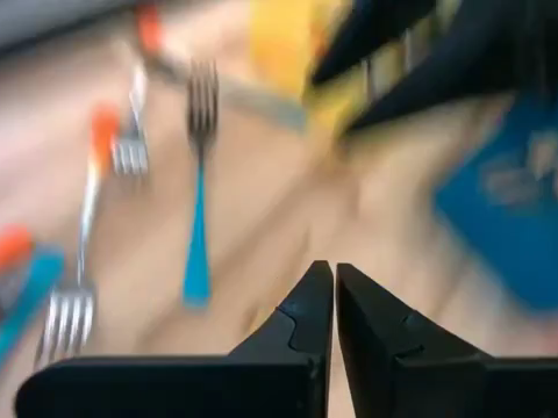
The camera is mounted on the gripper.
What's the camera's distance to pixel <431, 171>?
around 40.6 centimetres
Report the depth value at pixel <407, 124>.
around 14.5 centimetres
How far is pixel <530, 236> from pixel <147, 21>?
around 46.4 centimetres
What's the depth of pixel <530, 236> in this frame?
around 40.4 centimetres
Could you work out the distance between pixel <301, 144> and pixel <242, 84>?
around 8.6 centimetres
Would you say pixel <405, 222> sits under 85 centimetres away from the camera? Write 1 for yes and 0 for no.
1
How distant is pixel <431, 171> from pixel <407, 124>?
around 28.7 centimetres
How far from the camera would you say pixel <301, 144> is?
around 37.0 centimetres
